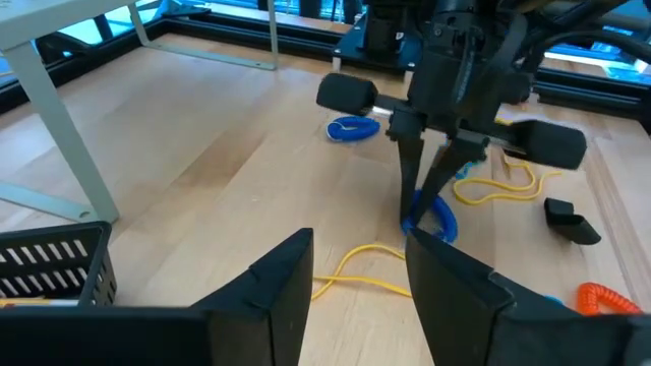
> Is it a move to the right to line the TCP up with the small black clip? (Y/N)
Y
